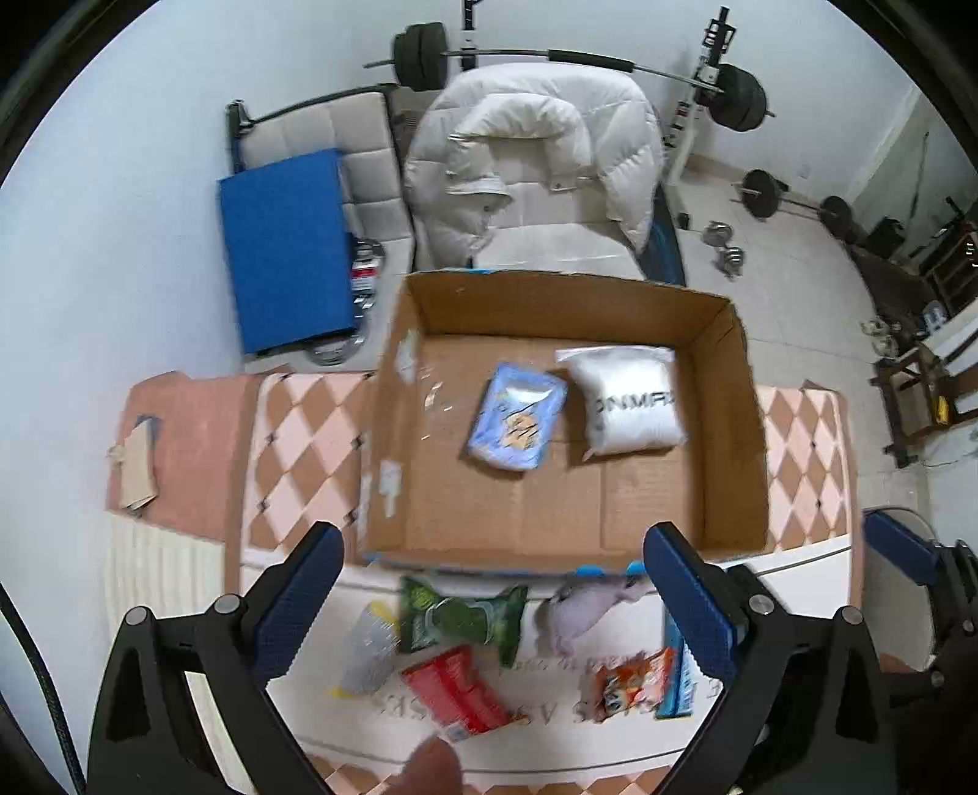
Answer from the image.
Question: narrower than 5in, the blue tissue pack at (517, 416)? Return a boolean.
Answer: True

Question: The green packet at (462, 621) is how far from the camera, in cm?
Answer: 29.9cm

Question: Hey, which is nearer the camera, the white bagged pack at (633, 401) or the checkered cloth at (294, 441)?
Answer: The white bagged pack

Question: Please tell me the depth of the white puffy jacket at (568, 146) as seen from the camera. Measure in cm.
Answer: 65.7cm

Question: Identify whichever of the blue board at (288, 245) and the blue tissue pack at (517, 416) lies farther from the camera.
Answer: The blue board

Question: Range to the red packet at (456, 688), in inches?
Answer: 11.4in

